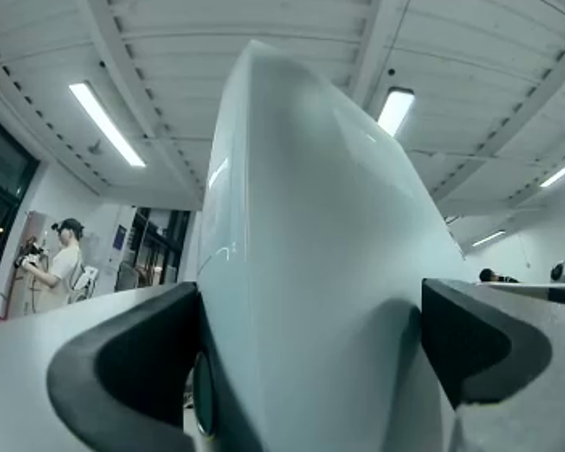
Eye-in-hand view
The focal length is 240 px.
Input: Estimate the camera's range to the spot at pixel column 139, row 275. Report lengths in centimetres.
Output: It's about 528.6 centimetres away.
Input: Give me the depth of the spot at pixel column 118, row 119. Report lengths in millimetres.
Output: 2412 millimetres, roughly.
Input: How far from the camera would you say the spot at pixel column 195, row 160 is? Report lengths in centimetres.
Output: I'd say 313.3 centimetres.
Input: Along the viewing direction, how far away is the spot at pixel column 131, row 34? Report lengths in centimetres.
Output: Looks like 141.7 centimetres.
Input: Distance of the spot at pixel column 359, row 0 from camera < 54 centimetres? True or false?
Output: false
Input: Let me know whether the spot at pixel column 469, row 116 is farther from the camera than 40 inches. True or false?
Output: true
